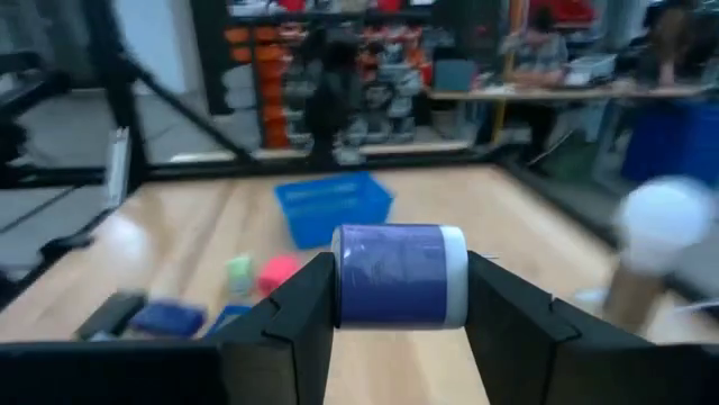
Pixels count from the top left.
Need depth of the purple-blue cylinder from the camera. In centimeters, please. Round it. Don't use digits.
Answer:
Nine centimetres.
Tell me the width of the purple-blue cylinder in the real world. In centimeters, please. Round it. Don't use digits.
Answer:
Three centimetres.
